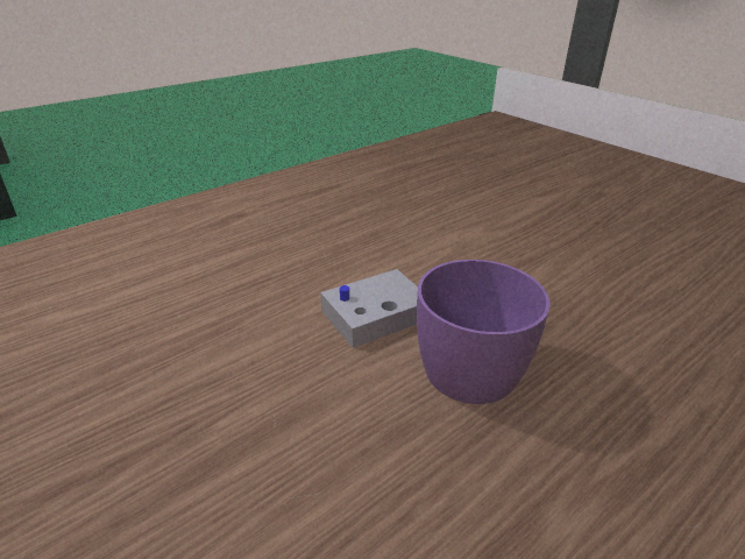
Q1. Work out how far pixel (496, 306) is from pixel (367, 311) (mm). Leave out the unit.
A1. 147

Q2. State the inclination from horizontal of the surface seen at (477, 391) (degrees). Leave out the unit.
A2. 76

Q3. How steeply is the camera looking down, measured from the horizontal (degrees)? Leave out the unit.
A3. 33

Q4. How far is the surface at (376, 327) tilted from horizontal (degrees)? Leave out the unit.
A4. 89

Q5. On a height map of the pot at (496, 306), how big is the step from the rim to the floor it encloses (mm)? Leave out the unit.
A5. 94

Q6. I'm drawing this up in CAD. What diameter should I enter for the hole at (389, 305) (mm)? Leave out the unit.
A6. 19

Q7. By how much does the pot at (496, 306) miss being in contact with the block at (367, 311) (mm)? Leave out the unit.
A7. 38

